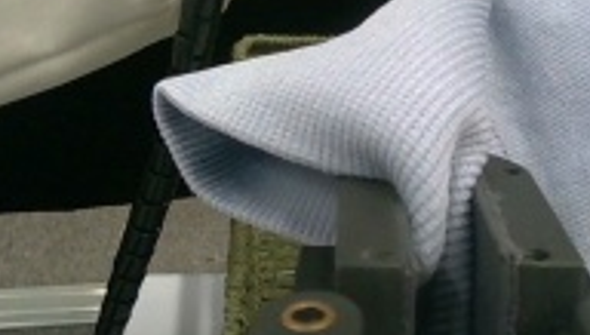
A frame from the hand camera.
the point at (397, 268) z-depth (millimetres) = 75
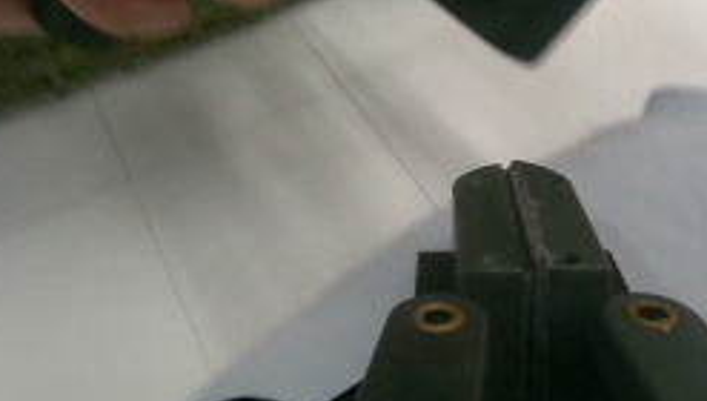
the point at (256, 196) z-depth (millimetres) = 244
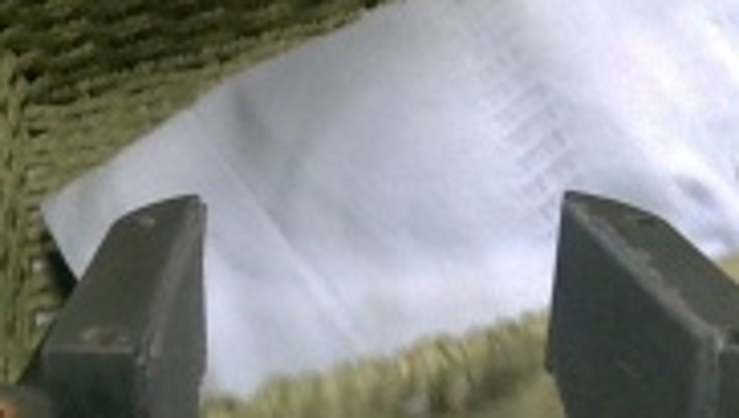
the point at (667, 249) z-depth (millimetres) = 90
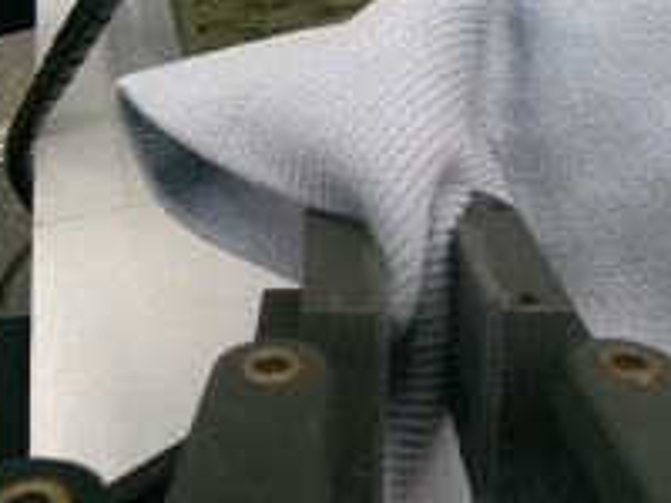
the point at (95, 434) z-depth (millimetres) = 214
